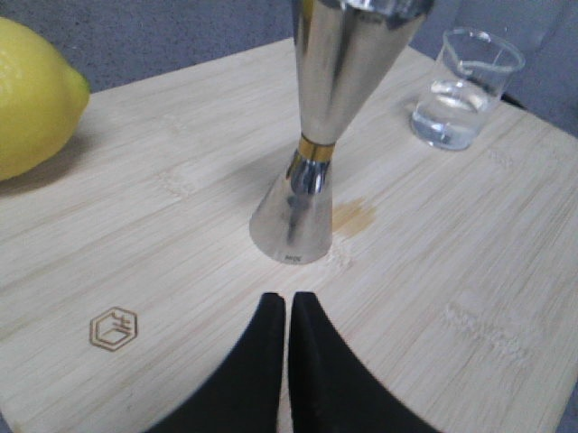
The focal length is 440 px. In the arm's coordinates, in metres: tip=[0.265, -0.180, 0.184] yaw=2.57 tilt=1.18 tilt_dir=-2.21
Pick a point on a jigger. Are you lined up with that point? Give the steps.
Jigger: at (349, 41)
Going straight down, the gripper lands at: (255, 410)
Error right in the image ~ 0.008 m
Error up in the image ~ 0.067 m
Image right, in the arm's axes = (cos(yaw), sin(yaw)) = (cos(2.57), sin(2.57)) = (-0.841, 0.541)
Image up, in the arm's axes = (-sin(yaw), cos(yaw)) = (-0.541, -0.841)
Move = error right * image right + error up * image up = 0.008 * (-0.841, 0.541) + 0.067 * (-0.541, -0.841) = (-0.043, -0.052) m
New position = tip + move = (0.265, -0.180) + (-0.043, -0.052) = (0.222, -0.232) m
Length of the move = sqrt((-0.043)**2 + (-0.052)**2) = 0.067 m
Lined up (within 0.02 m)? 0.067 >= 0.02, so no
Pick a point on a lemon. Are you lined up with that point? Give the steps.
Lemon: at (45, 95)
Going straight down, the gripper lands at: (255, 410)
Error right in the image ~ -0.097 m
Error up in the image ~ 0.096 m
Image right, in the arm's axes = (cos(yaw), sin(yaw)) = (cos(2.57), sin(2.57)) = (-0.841, 0.541)
Image up, in the arm's axes = (-sin(yaw), cos(yaw)) = (-0.541, -0.841)
Move = error right * image right + error up * image up = -0.097 * (-0.841, 0.541) + 0.096 * (-0.541, -0.841) = (0.030, -0.133) m
New position = tip + move = (0.265, -0.180) + (0.030, -0.133) = (0.295, -0.313) m
Length of the move = sqrt(0.030**2 + (-0.133)**2) = 0.136 m
Lined up (within 0.02 m)? 0.136 >= 0.02, so no
